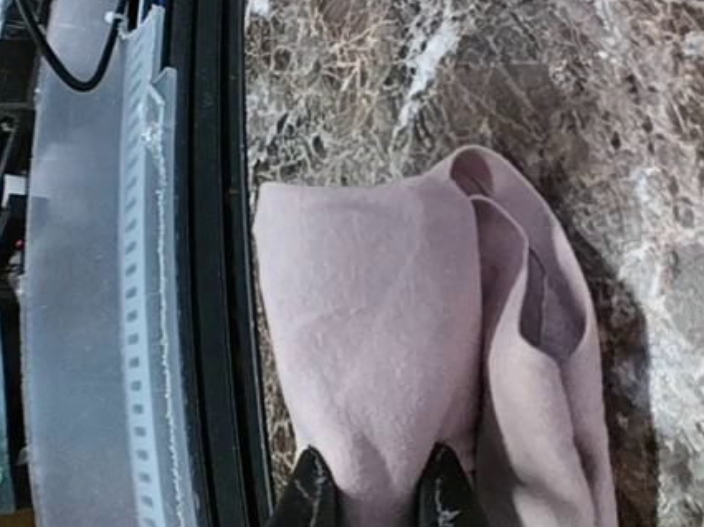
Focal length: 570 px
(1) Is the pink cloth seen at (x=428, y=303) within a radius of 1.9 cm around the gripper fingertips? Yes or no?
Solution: no
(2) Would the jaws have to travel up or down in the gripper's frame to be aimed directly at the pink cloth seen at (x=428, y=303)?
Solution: up
